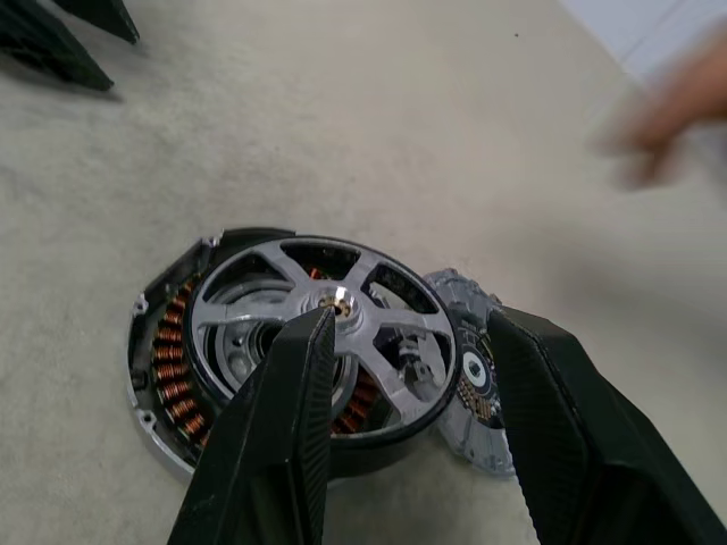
Under 10 cm from the camera, pixel (211,136)?
a: No b: Yes
a
Estimate depth: pixel (339,323).
a: 20.6 cm b: 12.6 cm c: 7.7 cm d: 33.7 cm
b
From where the camera sits, does pixel (415,299) lie nearer than the motor housing at (166,380)?
a: No b: Yes
a
Identify whichever of the spoked rotor at (389,387) and pixel (436,305) lies farther from the camera.
a: the spoked rotor at (389,387) b: pixel (436,305)
b
How far is pixel (84,324) from me, looking through this camera?
a: 14.6 cm b: 9.1 cm
a
